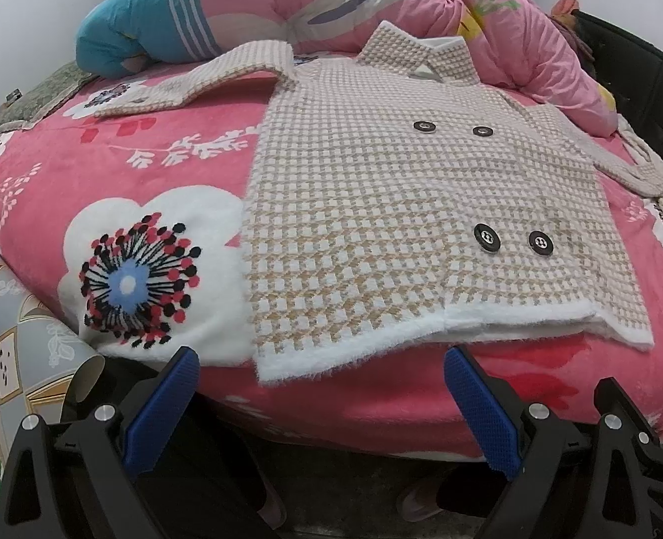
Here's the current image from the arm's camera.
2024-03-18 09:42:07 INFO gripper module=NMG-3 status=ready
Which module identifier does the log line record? NMG-3
Please tell me the depth of the spot at pixel x=428, y=206 as seen from the camera. Roughly is fine. Don't use digits. ten inches
I wonder if the spot at pixel x=384, y=359 is further away from the camera than the checked jacket at pixel x=370, y=206. Yes or no? no
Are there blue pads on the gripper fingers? Yes, the gripper fingers have blue pads.
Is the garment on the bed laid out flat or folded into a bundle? The garment is laid out flat with its sleeves spread to the sides.
How far back from the lens is the spot at pixel x=369, y=245? Roughly is fine. Don't use digits. nine inches
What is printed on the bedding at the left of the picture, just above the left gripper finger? It is a large white flower with a blue centre surrounded by red and black dots.
